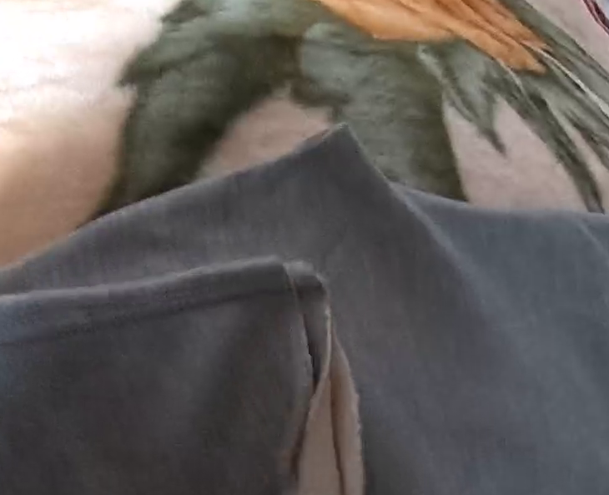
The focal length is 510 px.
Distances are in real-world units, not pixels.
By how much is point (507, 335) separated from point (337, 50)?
19.0 cm

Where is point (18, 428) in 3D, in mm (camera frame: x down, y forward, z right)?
(40, 106, -71)

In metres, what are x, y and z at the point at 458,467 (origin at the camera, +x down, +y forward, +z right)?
(0.079, 0.169, 0.058)

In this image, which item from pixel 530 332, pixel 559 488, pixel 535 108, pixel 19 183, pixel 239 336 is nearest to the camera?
pixel 239 336

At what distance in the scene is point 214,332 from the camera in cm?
13.2

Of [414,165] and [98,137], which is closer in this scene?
[98,137]

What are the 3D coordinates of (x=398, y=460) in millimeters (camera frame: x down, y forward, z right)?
(71, 160, 32)

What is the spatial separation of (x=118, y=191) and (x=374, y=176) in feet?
0.32

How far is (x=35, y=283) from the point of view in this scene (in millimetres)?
136

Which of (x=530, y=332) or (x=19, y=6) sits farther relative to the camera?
(x=19, y=6)

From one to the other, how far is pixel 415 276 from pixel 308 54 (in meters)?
0.15

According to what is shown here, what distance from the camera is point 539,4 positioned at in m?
0.62

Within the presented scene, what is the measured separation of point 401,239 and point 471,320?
45 millimetres

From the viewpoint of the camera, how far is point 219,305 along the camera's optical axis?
13.5 cm

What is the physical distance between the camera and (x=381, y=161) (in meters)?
0.24

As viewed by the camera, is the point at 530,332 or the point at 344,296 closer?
the point at 344,296

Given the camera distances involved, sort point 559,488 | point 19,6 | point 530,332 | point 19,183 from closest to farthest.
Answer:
point 19,183 → point 559,488 → point 530,332 → point 19,6

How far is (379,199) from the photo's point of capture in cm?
20.2

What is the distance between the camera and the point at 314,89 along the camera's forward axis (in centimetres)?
25.9

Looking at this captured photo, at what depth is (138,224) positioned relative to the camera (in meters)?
0.16

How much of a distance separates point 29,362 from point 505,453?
17.5 cm

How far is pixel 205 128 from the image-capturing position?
0.707 feet
